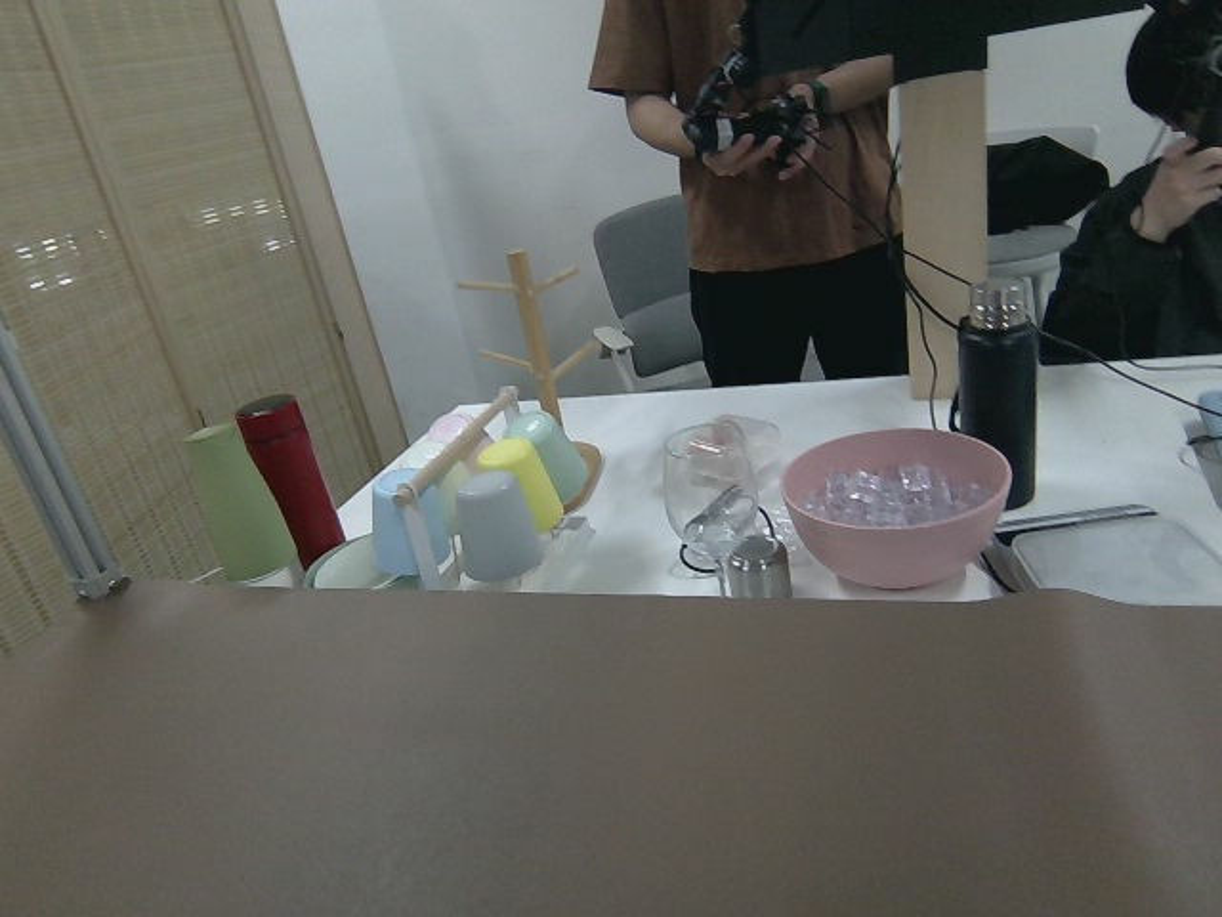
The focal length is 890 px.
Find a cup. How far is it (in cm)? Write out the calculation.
Pixel: (503, 545)
Endpoints: (490, 470), (506, 580)
Apparent size = √((506 - 490)² + (580 - 470)²) = 111 px
Physical size ≈ 9.9 cm
Distance = focal length · physical size / apparent size = 890 · 9.9 / 111 = 79.4 cm
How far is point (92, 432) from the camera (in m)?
1.437
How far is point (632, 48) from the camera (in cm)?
140.7
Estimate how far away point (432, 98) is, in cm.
256.5
